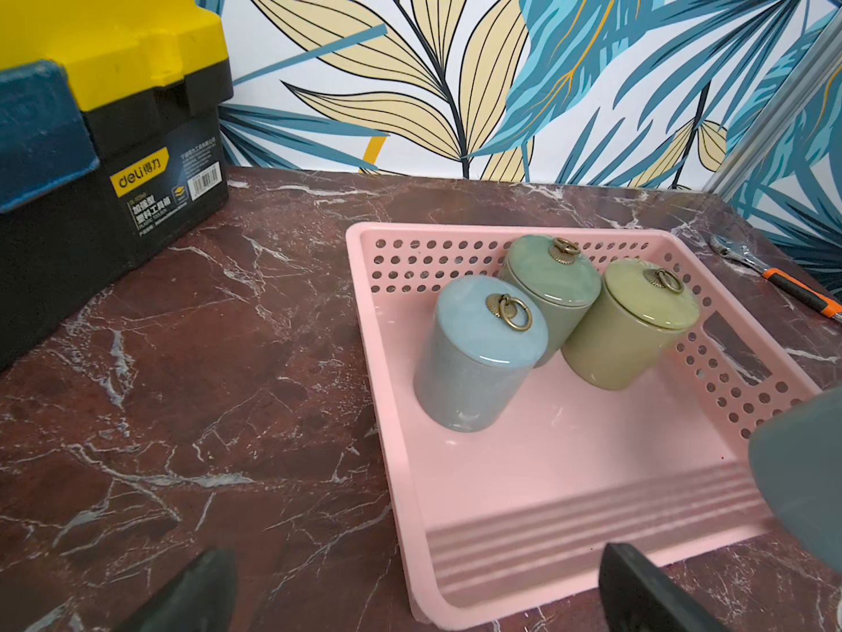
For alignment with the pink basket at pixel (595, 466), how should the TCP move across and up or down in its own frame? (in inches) Right: 5.7in, then down: 5.3in.
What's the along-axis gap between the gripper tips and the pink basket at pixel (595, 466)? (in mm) Around 171mm.
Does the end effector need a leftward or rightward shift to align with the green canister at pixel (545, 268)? Right.
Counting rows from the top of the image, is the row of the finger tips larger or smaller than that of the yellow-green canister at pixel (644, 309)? Larger.
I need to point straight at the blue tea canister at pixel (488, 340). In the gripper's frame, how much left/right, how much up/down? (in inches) Right: 1.8in, then down: 0.8in.
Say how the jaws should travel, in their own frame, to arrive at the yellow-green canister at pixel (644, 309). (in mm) Right: 178mm, then down: 26mm, then forward: 217mm.
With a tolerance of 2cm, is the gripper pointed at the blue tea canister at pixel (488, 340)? No.
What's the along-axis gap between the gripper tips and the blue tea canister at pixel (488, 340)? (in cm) Around 15.5cm.
